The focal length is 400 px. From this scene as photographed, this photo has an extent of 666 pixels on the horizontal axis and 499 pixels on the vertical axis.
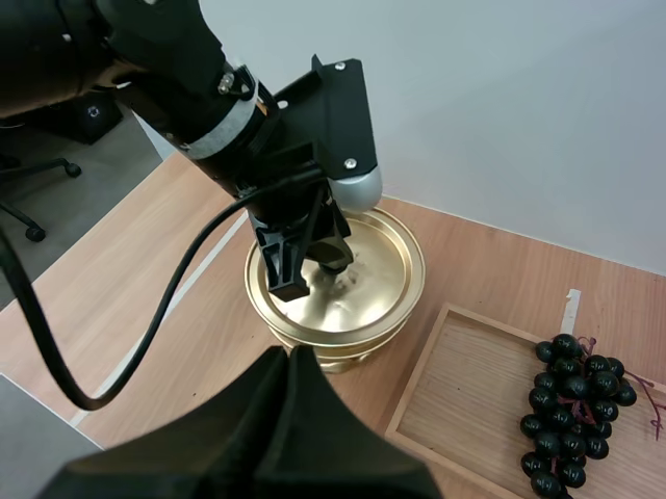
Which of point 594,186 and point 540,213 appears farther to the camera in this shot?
point 540,213

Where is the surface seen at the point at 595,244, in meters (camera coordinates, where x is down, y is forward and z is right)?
(-0.010, 0.477, 0.308)

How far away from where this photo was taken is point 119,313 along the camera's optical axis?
0.52 metres

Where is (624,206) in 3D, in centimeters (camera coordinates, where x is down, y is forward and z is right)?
(-4.9, 41.9, 30.1)

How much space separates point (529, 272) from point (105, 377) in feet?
1.71

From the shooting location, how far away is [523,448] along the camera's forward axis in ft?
1.21

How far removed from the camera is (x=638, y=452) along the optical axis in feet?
1.17

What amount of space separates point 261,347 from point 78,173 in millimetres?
1887

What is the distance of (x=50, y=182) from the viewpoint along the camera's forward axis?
74.20 inches

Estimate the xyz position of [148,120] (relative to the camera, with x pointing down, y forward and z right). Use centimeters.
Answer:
(-7.3, 22.0, -10.4)

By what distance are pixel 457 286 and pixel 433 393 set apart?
139 mm

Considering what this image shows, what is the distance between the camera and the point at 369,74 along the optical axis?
1.459ft

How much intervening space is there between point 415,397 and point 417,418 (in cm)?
2.0

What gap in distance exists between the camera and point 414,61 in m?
0.41

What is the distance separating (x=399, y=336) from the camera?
459mm

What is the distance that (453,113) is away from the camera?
17.03 inches

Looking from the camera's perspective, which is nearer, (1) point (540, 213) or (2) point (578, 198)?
(2) point (578, 198)

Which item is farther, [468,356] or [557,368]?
[468,356]

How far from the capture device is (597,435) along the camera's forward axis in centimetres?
34.3

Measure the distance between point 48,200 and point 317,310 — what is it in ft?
6.41

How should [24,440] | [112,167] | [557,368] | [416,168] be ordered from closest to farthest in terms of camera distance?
1. [557,368]
2. [416,168]
3. [24,440]
4. [112,167]

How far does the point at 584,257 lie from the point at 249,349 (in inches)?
16.55

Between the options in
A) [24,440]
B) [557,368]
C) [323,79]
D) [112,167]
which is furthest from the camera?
[112,167]
